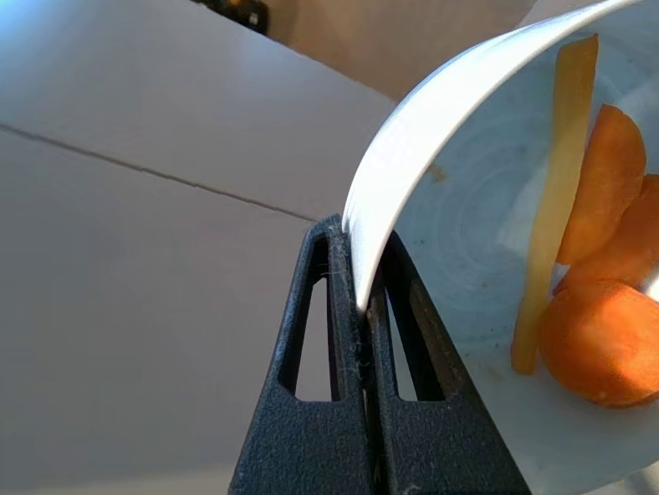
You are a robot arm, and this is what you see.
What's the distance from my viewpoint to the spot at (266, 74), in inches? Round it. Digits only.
26
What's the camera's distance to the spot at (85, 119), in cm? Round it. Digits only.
39
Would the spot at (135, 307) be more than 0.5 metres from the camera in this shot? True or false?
False.
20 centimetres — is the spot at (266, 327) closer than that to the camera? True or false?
False.
